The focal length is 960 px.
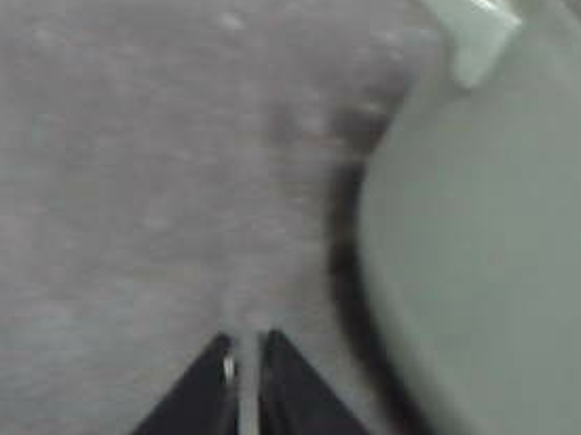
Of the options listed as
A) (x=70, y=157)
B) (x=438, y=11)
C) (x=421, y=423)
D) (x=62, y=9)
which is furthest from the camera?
(x=62, y=9)

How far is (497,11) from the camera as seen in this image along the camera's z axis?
0.263m

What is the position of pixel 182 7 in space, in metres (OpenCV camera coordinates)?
(-0.054, -0.104, 0.468)

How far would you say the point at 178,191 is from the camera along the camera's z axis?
35.3 centimetres

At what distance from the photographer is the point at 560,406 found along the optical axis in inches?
9.85

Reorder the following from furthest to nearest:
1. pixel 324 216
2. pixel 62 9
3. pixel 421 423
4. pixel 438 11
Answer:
pixel 62 9, pixel 324 216, pixel 421 423, pixel 438 11

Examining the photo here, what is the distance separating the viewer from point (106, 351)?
11.10 inches

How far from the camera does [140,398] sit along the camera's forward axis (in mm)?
274

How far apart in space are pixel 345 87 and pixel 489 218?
0.699ft

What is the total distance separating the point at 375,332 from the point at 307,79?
6.52 inches

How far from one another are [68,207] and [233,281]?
0.061 metres

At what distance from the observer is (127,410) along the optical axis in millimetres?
269

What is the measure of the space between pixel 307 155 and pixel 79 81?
10.0cm

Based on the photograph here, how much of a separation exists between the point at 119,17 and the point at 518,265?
9.86 inches

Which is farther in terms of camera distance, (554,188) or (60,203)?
(60,203)

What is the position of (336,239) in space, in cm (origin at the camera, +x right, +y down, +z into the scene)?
(1.8, 0.8, 36.7)

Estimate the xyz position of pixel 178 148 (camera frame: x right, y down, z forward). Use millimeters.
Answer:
(-44, -27, 374)

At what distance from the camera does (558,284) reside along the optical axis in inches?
9.68

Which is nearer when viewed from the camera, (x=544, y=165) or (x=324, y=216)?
(x=544, y=165)

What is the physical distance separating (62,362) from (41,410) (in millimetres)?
18

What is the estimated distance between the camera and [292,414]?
0.105 meters

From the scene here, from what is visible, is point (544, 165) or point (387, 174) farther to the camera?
point (387, 174)

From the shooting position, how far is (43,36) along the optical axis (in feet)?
1.311
